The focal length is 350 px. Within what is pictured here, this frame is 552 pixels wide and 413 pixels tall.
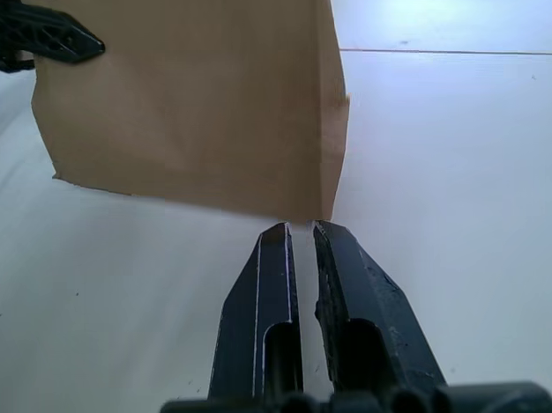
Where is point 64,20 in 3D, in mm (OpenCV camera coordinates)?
(-122, -108, 198)

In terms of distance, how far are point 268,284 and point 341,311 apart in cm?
1.5

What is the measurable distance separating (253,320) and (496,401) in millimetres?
39

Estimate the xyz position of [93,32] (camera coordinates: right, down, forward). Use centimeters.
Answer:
(-10.8, -10.3, 20.2)

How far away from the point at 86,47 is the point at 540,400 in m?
0.25

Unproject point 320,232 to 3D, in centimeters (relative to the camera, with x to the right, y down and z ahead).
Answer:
(1.1, 0.7, 8.9)

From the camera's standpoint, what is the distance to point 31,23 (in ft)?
0.67

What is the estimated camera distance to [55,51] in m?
0.21

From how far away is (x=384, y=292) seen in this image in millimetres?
68

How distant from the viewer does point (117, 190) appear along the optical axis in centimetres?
24.6

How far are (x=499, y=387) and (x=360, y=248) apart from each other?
0.118 ft

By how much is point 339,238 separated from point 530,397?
0.04 metres

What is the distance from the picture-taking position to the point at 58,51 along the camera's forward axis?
20.9 centimetres

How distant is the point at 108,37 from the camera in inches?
7.87

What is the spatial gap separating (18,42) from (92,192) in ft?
0.35

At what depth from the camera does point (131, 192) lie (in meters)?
0.24

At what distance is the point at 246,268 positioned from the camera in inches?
3.00

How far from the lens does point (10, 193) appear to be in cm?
27.6
